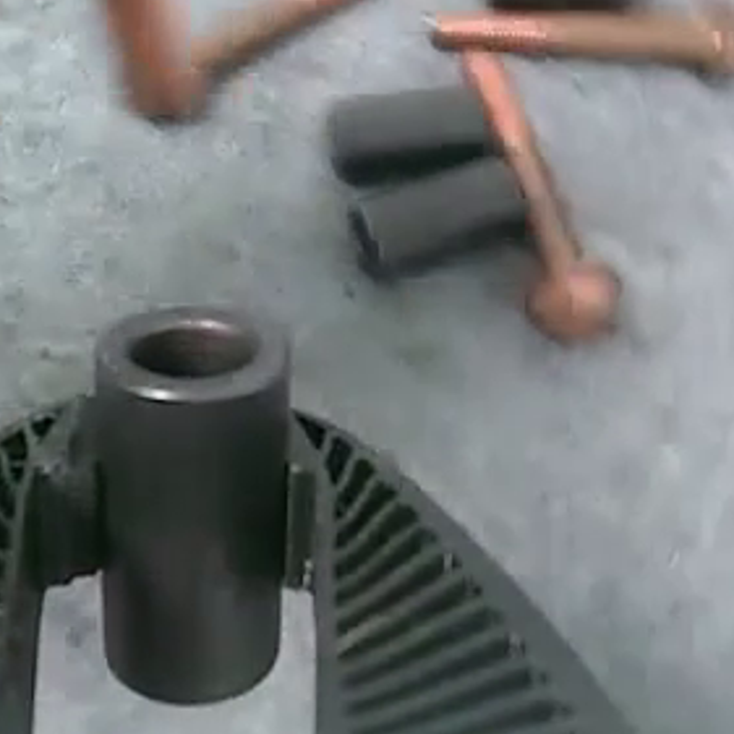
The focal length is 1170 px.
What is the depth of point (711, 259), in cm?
26.0
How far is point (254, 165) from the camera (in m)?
0.272
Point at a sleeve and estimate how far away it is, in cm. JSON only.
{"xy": [189, 568], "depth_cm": 11.9}
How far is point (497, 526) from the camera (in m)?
0.230
